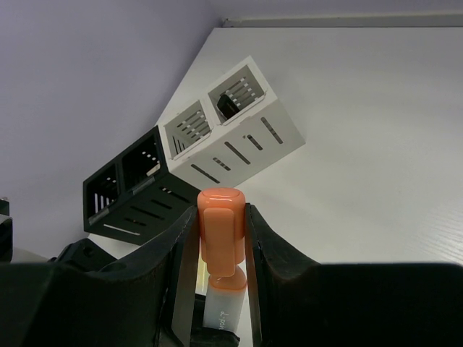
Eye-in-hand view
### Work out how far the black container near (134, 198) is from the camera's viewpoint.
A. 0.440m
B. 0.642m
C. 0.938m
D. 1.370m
A.

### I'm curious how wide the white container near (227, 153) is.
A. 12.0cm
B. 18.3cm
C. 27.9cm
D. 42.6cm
B.

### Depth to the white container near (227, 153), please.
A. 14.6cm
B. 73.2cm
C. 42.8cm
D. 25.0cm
C.

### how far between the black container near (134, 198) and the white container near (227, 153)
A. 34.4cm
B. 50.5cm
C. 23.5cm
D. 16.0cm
D.

